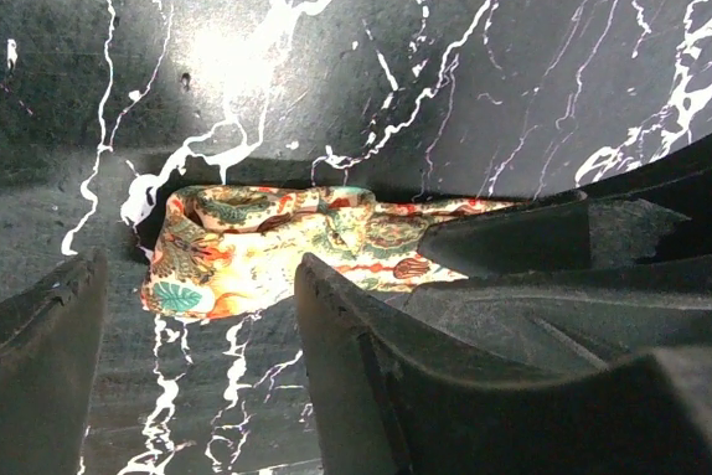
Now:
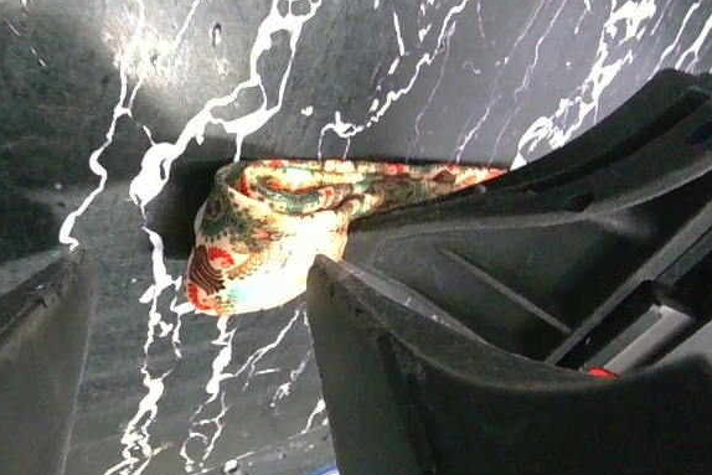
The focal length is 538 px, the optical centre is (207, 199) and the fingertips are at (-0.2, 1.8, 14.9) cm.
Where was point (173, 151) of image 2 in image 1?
[157, 181]
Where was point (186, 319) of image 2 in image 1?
[192, 328]
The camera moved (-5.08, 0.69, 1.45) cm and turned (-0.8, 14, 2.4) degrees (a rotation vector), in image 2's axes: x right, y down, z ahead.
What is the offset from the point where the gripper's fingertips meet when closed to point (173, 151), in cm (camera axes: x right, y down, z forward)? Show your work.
Same point in image 1: (157, 181)
Lens distortion: small
Without the rotation = (157, 181) rotated by (0.8, -14, -2.4) degrees = (18, 177)
Parallax in x = 18 − 173 = -155 px
Pixels from centre = 18 − 207 = -189 px
Depth = (focal length × move right − pixels from centre × move ahead) ÷ parallax = (538 × (-5.08) − (-189) × 1.45) ÷ (-155) = (-2733.04 − (-274.05)) ÷ (-155) = -2458.99 ÷ (-155) = 15.9 cm
Right of the camera = (x − centre x) × depth ÷ focal length = (173 − 207) × 15.9 ÷ 538 = -1.0 cm
Down from the camera = (y − centre y) × depth ÷ focal length = (151 − 199) × 15.9 ÷ 538 = -1.4 cm
Offset = (right, down, depth) − fingertips = (-1.0, -1.4, 15.9) − (-0.2, 1.8, 14.9) = (-0.8, -3.2, 1.0) cm
Would the fingertips close on that exact spot? no
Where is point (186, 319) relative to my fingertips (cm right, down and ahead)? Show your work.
Same point in image 1: (192, 328)
Lens distortion: small
Without the rotation = (192, 328) rotated by (0.8, -14, -2.4) degrees = (63, 328)
Parallax in x = 63 − 186 = -123 px
Pixels from centre = 63 − 207 = -144 px
Depth = (focal length × move right − pixels from centre × move ahead) ÷ parallax = (538 × (-5.08) − (-144) × 1.45) ÷ (-123) = (-2733.04 − (-208.8)) ÷ (-123) = -2524.24 ÷ (-123) = 20.5 cm
Right of the camera = (x − centre x) × depth ÷ focal length = (186 − 207) × 20.5 ÷ 538 = -0.8 cm
Down from the camera = (y − centre y) × depth ÷ focal length = (319 − 199) × 20.5 ÷ 538 = 4.6 cm
Offset = (right, down, depth) − fingertips = (-0.8, 4.6, 20.5) − (-0.2, 1.8, 14.9) = (-0.6, 2.8, 5.6) cm
Would the fingertips close on that exact spot? no
